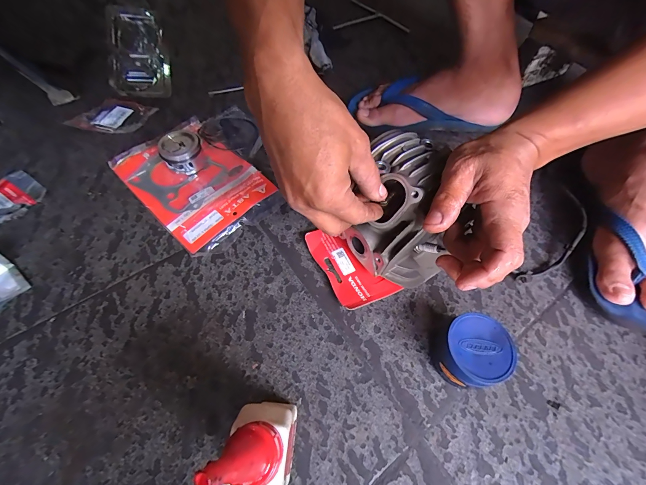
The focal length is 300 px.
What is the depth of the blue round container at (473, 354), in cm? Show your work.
Opposite edges: (429, 350), (516, 350)
Real size ~ 8.2 cm
Size in pixels = 516 - 429 = 87 px
Distance from the camera = focal length * real size / size in pixels = 300 * 8.2 / 87 = 28.3 cm
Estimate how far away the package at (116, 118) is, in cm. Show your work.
Opposite edges: (63, 124), (158, 108)
Real size ~ 15.1 cm
Size in pixels = sqrt((158 - 63)**2 + (124 - 108)**2) = 96 px
Distance from the camera = focal length * real size / size in pixels = 300 * 15.1 / 96 = 47.2 cm
